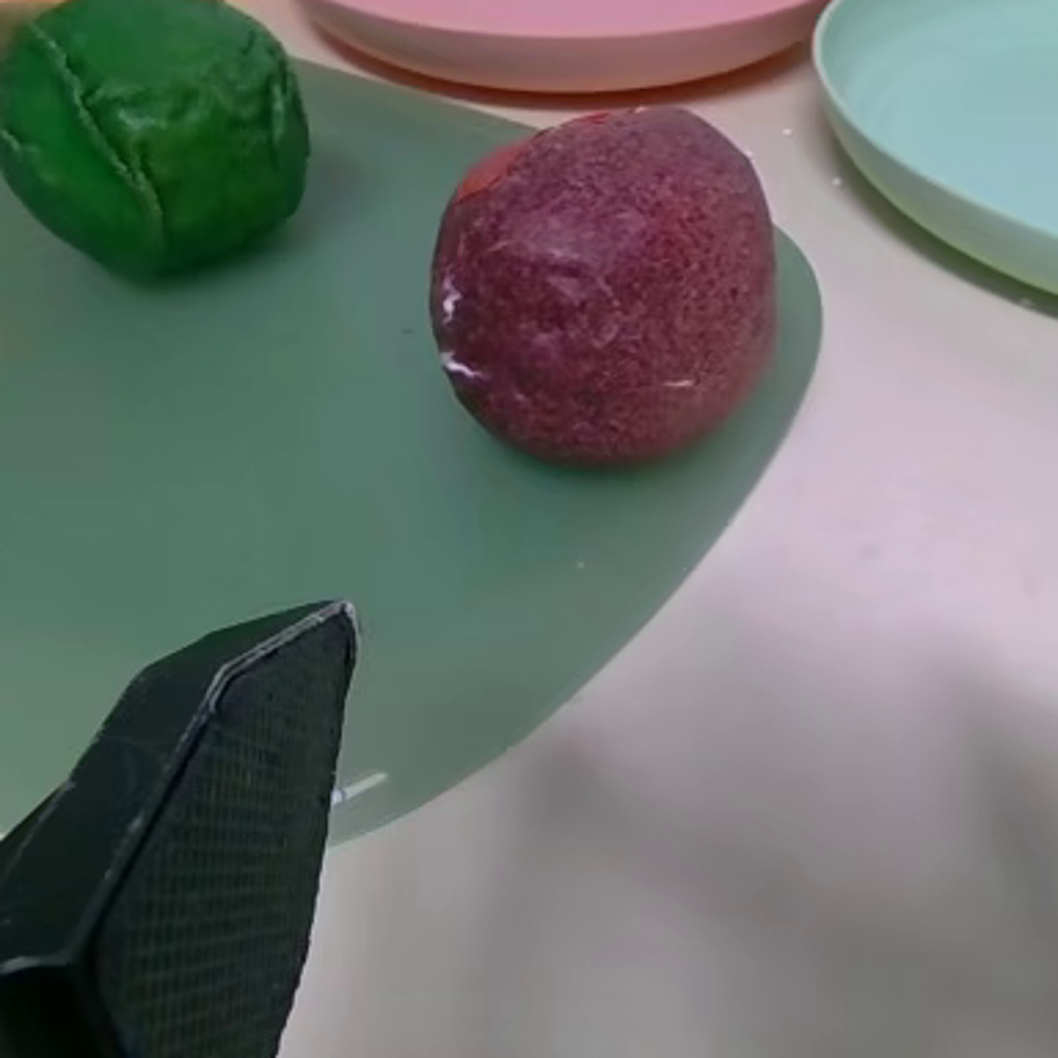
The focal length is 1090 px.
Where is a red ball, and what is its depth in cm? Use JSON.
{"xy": [604, 315], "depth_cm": 16.8}
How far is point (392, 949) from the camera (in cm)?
13.4
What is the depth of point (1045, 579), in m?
0.177
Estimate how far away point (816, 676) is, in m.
0.163
